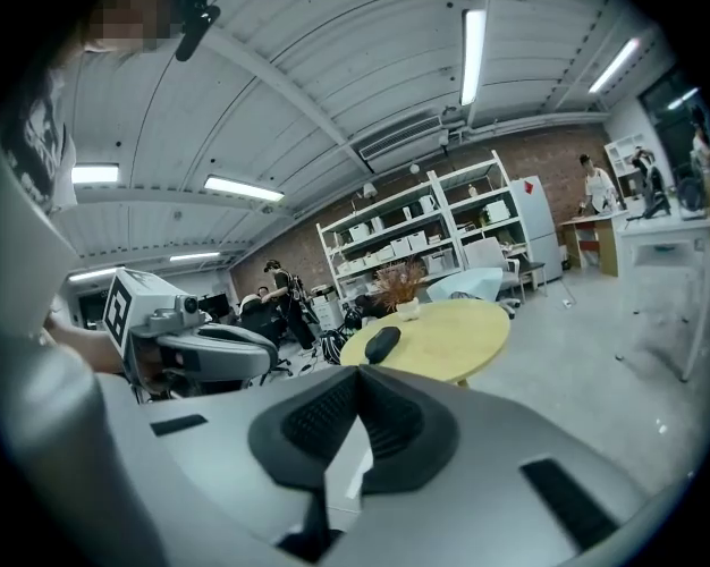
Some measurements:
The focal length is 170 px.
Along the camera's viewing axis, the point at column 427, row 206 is 7 feet out.
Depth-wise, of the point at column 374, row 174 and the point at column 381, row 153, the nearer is the point at column 381, row 153.
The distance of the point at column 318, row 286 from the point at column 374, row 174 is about 9 feet.
